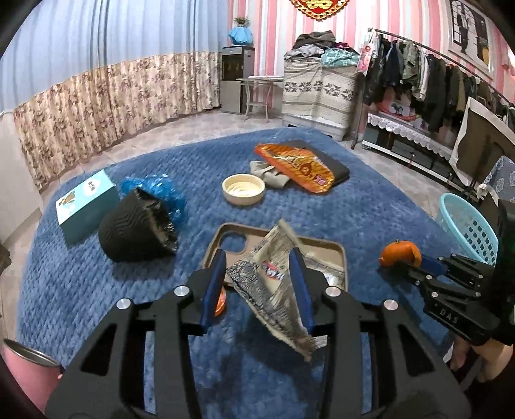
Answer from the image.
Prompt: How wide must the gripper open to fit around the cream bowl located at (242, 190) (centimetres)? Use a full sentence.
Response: The width of the cream bowl located at (242, 190) is 6.2 cm.

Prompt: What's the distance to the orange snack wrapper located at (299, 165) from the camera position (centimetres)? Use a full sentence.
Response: From the viewpoint of this photo, the orange snack wrapper located at (299, 165) is 31.2 cm away.

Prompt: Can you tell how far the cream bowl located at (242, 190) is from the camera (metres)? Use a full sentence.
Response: In camera coordinates, the cream bowl located at (242, 190) has a depth of 0.297 m.

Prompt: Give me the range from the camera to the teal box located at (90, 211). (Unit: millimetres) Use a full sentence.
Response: From the lens, the teal box located at (90, 211) is about 209 mm away.

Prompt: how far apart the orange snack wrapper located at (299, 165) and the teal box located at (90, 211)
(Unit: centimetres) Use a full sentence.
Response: The straight-line distance between the orange snack wrapper located at (299, 165) and the teal box located at (90, 211) is 33.1 cm.

